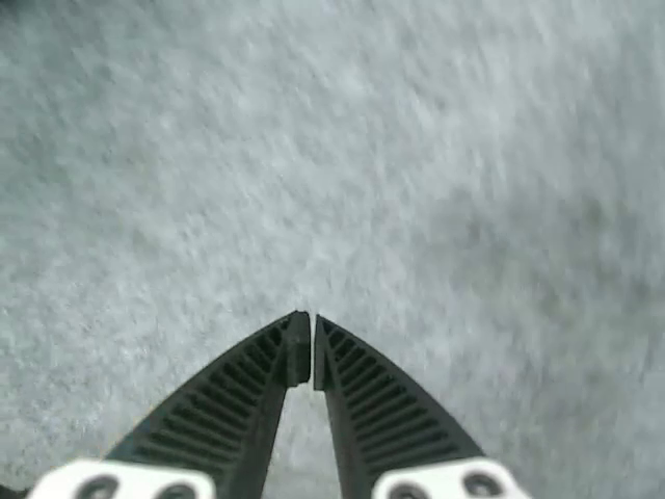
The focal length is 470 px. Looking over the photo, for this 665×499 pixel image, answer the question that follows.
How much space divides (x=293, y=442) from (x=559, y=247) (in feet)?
0.55

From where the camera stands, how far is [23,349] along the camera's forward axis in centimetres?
22.6

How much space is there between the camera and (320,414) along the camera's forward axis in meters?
0.24

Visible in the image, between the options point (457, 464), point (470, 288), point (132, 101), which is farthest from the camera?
point (470, 288)

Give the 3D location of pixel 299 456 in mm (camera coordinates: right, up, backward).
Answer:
(-23, -110, -251)

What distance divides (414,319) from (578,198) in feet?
0.32

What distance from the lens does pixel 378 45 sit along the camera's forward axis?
200 millimetres

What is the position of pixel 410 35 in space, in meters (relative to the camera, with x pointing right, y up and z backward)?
(0.029, 0.091, -0.199)

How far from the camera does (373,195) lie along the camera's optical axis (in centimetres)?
21.6

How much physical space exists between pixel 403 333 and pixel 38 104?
0.19 meters

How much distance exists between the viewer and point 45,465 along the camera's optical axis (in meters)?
0.23

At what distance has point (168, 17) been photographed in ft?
0.63

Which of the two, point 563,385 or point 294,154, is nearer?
point 294,154

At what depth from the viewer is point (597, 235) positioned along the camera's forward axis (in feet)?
0.74

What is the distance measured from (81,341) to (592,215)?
0.826 feet

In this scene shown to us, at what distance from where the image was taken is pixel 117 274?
22.0 centimetres

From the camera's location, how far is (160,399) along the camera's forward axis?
237 mm

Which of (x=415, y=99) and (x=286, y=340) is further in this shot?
(x=415, y=99)

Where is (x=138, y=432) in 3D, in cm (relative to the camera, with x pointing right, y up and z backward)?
(-3.6, -3.3, -8.4)

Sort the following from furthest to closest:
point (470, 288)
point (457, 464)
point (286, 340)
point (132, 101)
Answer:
point (470, 288) → point (132, 101) → point (286, 340) → point (457, 464)

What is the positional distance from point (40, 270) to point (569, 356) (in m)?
0.26

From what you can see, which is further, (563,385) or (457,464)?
(563,385)

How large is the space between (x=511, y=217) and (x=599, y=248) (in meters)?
0.05
